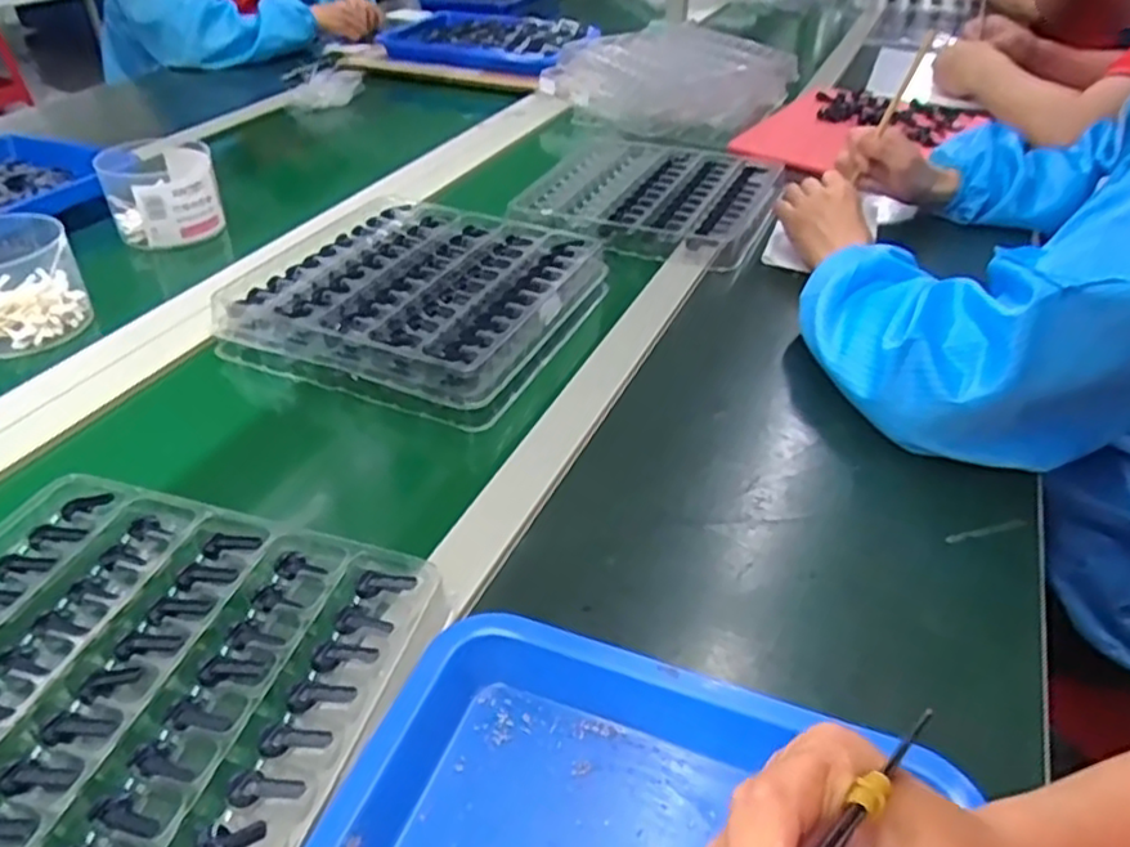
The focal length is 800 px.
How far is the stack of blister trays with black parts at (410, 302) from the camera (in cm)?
70.1
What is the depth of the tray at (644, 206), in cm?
92.9
